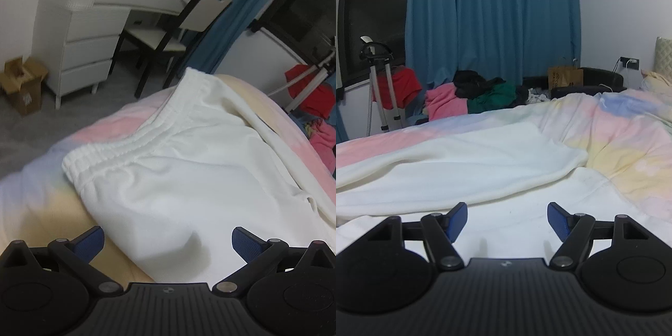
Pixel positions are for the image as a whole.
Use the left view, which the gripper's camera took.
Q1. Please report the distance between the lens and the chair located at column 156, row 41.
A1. 3.8 feet.

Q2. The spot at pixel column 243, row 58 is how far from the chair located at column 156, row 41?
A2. 2.7 feet.

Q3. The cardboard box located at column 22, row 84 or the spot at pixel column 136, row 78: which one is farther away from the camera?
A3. The spot at pixel column 136, row 78.

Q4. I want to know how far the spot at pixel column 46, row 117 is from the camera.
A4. 3.2 feet.

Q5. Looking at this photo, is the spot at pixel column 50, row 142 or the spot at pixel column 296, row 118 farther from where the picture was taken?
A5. The spot at pixel column 296, row 118.

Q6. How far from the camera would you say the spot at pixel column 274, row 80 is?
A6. 4.8 feet.

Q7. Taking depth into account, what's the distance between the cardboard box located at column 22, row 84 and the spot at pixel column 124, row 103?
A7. 2.3 feet.

